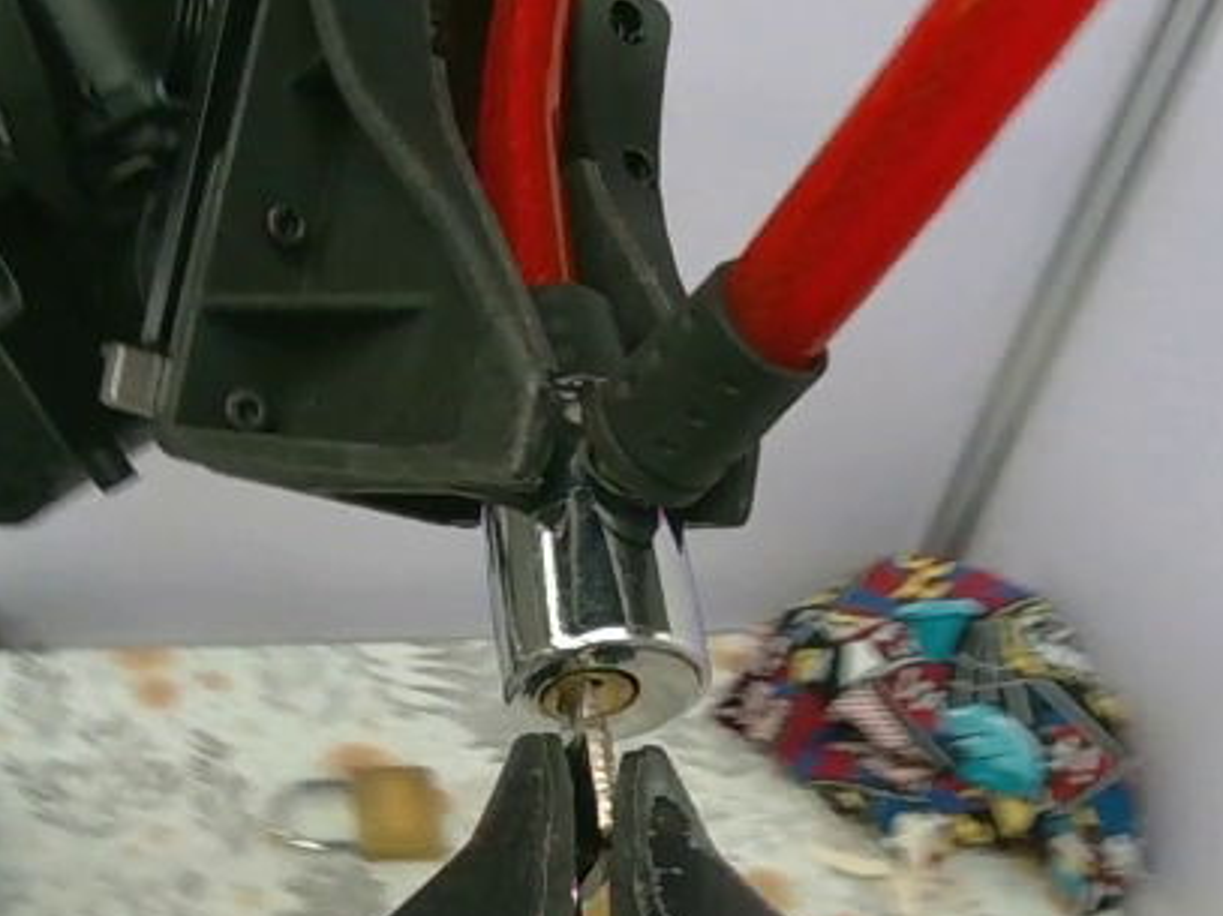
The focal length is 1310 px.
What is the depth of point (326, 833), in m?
0.767
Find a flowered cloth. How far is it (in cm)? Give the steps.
Location: (918, 689)
Edges: (777, 625), (1132, 802)
Span in pixels = sqrt((1132 - 777)**2 + (802 - 625)**2) = 397 px
Physical span ~ 26.5 cm
Distance from the camera = focal length * physical span / span in pixels = 1310 * 26.5 / 397 = 87.4 cm
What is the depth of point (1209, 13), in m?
0.812
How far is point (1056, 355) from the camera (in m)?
0.951
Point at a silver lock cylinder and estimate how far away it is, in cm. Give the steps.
Location: (590, 566)
Edges: (494, 625), (696, 595)
Span in pixels = sqrt((696 - 494)**2 + (625 - 595)**2) = 204 px
Physical span ~ 2.3 cm
Distance from the camera = focal length * physical span / span in pixels = 1310 * 2.3 / 204 = 14.8 cm
